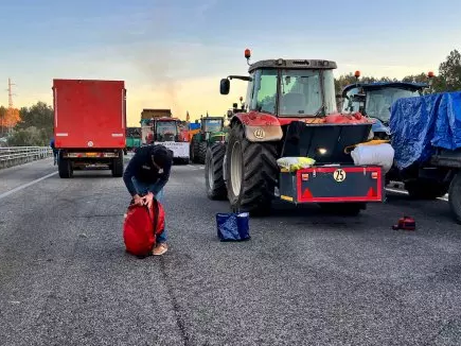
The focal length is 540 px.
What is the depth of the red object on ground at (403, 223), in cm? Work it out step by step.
Edges: (392, 226), (415, 227)
Actual span ≈ 34.3 cm
Span in the image = √((415 - 392)² + (227 - 226)²) = 23 px
Distance from the camera = focal length · actual span / span in the image = 540 · 34.3 / 23 = 805.3 cm
